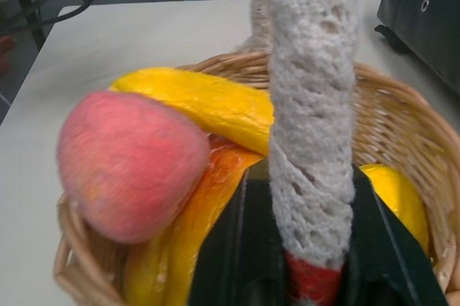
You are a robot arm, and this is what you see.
Do you know how wide the peach seen at [132, 156] is? (Unit: centimeters) Answer in JSON.
Answer:
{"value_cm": 5.2}
From where this photo was taken, how far away is the basket seen at [400, 134]? (Unit: centimeters) Answer in JSON.
Answer:
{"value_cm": 22.1}
I'd like the distance from the camera to the peach seen at [132, 156]. (Unit: centimeters) Answer in JSON.
Answer:
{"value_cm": 12.0}
